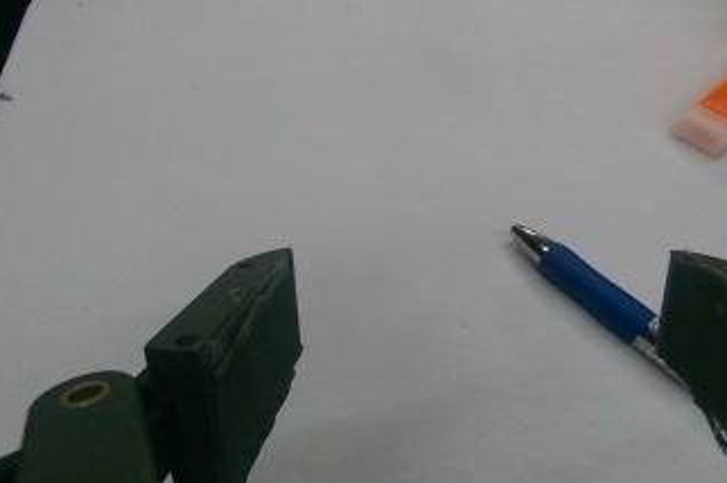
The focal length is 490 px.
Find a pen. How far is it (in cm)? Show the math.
Location: (610, 303)
Endpoints: (593, 314), (615, 286)
Apparent size = √((615 − 593)² + (314 − 286)²) = 36 px
Actual size ≈ 1.1 cm
Depth = focal length × actual size ÷ apparent size = 490 × 1.1 ÷ 36 = 15.0 cm
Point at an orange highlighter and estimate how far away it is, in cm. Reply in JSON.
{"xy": [716, 118], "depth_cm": 21.3}
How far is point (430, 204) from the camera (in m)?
0.187
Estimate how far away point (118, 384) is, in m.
0.062
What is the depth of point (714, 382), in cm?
8.5
